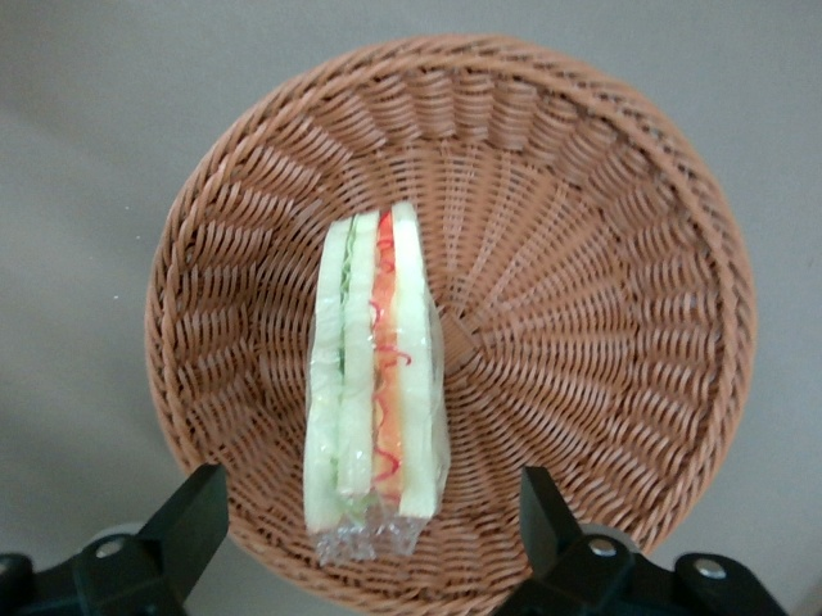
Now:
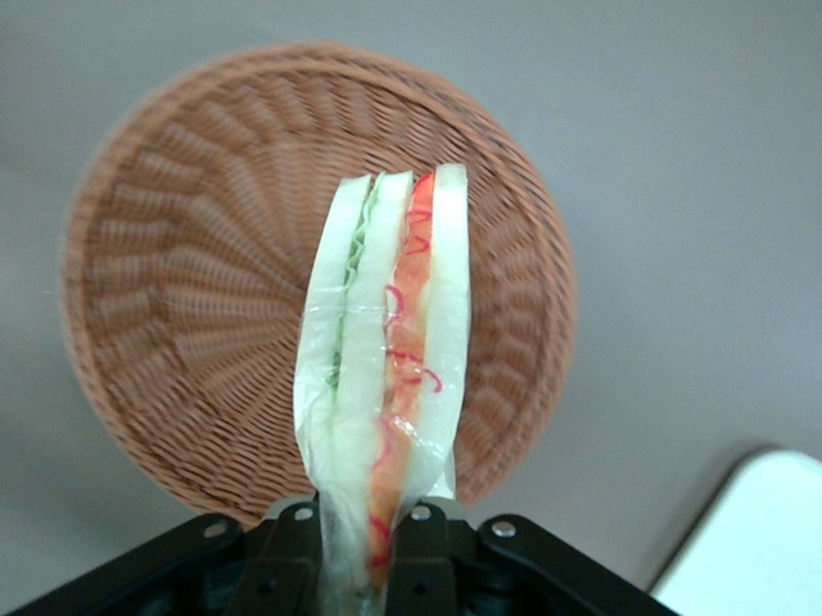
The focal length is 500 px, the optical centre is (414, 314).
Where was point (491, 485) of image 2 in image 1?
hidden
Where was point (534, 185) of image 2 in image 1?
[723, 221]
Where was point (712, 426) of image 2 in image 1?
out of view
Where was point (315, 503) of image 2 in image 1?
on the gripper
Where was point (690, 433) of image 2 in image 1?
out of view
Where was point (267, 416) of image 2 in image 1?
hidden
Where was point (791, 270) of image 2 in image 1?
out of view
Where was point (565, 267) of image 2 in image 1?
[746, 317]
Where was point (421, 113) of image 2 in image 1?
[596, 128]
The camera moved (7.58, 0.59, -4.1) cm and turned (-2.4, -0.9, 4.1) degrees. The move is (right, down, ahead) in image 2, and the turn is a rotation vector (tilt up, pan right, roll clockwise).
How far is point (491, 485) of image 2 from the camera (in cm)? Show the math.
In image 1: hidden, so can't triangulate
Estimated depth ≈ 29.8 cm
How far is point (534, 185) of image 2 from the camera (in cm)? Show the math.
In image 1: (723, 221)
Lens distortion: small
With the camera's turn undone = (723, 221) rotated by (2.4, 0.9, -4.1) degrees = (729, 175)
Parallax in x = 729 - 534 = 195 px
Pixels from centre = 729 - 414 = 315 px
Depth = (focal length × move right - pixels from centre × move ahead) / parallax = (500 × 7.58 - 315 × (-4.1)) / 195 = (3790 - (-1291.5)) / 195 = 5081.5 / 195 = 26.1 cm
